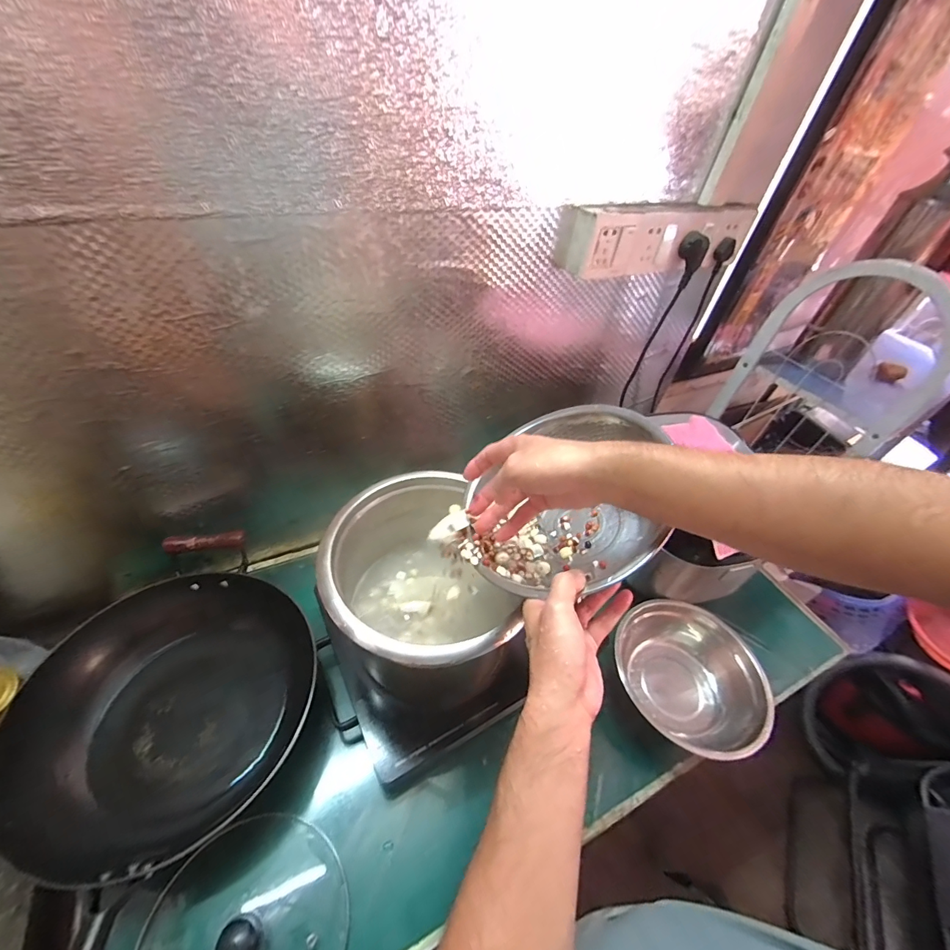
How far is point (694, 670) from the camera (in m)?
0.610
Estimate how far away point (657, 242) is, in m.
0.633
